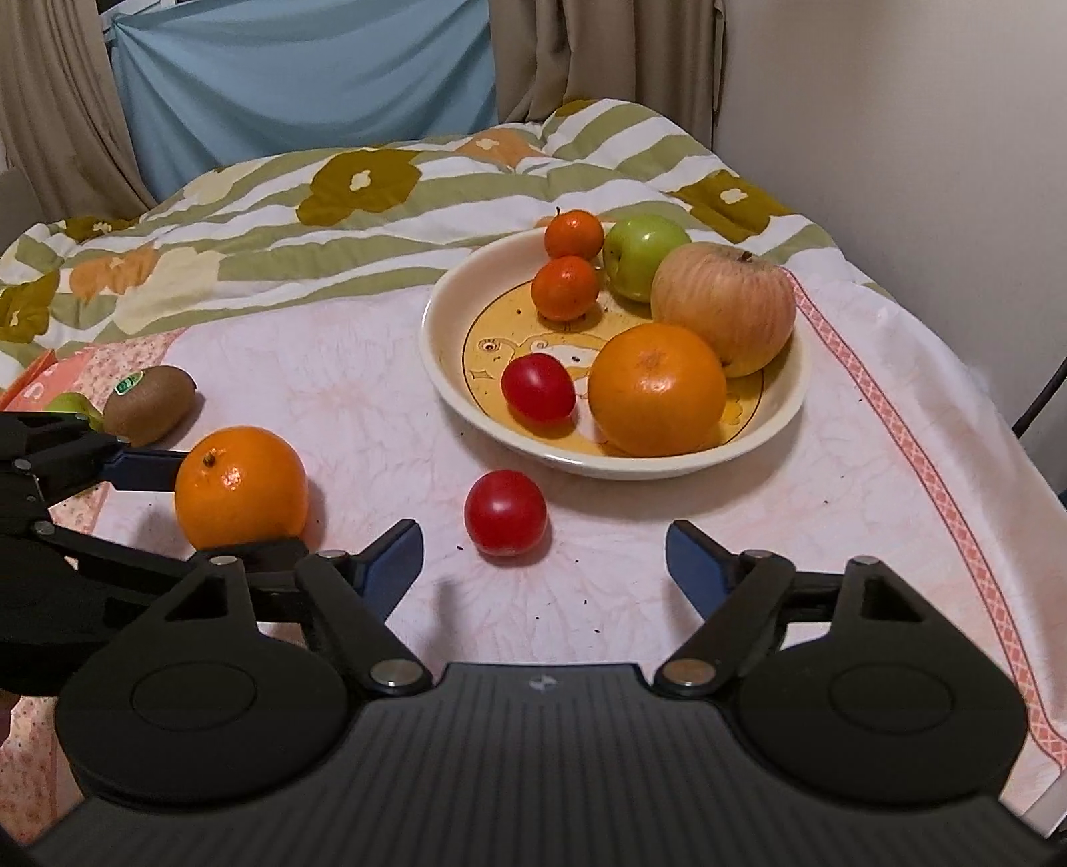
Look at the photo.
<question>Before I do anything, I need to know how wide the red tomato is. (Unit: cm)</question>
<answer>3.1 centimeters.</answer>
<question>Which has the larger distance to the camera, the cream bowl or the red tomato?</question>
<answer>The cream bowl.</answer>
